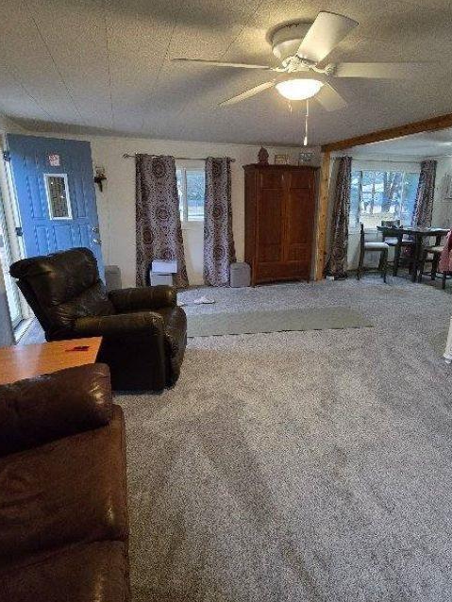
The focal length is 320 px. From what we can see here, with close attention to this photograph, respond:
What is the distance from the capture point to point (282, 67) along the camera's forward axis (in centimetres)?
150

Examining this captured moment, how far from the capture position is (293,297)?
4473 millimetres

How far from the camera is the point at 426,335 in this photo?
3.24 metres

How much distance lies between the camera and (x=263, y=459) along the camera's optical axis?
1808 millimetres

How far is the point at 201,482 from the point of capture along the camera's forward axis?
1.69 meters

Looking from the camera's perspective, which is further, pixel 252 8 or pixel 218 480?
pixel 218 480

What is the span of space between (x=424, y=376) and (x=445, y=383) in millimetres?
154

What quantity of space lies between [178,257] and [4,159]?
237 cm

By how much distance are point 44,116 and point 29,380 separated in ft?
10.1

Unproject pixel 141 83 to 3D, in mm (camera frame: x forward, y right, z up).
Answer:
(2202, -593, 1550)

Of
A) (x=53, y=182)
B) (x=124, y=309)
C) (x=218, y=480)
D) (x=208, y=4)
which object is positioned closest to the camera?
(x=208, y=4)

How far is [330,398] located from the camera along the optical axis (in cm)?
230

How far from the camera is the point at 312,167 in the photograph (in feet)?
15.3

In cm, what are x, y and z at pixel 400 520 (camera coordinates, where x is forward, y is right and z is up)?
(145, 79, -97)

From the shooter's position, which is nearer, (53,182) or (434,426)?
(434,426)

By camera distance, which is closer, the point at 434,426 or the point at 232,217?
the point at 434,426

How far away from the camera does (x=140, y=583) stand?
1.29 m

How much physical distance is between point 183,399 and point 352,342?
5.76 ft

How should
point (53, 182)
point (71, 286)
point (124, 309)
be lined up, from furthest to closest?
1. point (53, 182)
2. point (124, 309)
3. point (71, 286)

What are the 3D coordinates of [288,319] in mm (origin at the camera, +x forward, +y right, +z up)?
(3708, 742, -195)

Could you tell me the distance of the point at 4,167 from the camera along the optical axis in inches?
137

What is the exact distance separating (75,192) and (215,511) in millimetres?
3575

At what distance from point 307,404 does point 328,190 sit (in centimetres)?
412
